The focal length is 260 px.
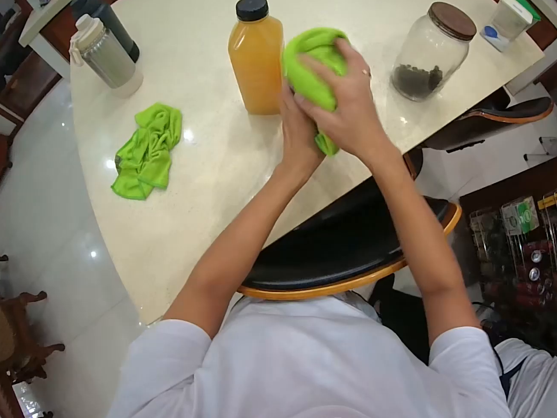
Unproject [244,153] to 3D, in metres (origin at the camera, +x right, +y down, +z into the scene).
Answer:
(-0.062, -0.099, 0.462)

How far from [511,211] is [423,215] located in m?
0.80

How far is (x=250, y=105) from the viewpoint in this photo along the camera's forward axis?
432 mm

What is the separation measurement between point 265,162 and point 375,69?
0.32 metres

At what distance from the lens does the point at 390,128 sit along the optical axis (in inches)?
18.09

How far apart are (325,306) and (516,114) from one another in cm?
63.7

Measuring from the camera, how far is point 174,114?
470 millimetres

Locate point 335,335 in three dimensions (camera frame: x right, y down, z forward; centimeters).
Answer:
(5.6, 13.1, 24.6)

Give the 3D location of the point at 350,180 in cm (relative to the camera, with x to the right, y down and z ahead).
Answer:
(12.4, -5.0, 44.4)

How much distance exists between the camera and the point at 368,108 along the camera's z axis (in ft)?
0.88

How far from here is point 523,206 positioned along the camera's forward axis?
25.70 inches

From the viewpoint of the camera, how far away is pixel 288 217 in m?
0.44

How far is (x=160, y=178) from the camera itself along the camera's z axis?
0.45 meters

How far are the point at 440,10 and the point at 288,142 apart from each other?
342mm

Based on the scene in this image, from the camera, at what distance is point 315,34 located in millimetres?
258

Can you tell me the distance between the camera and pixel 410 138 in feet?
1.47

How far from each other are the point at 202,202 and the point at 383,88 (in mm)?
424

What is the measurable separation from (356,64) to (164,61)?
472 millimetres
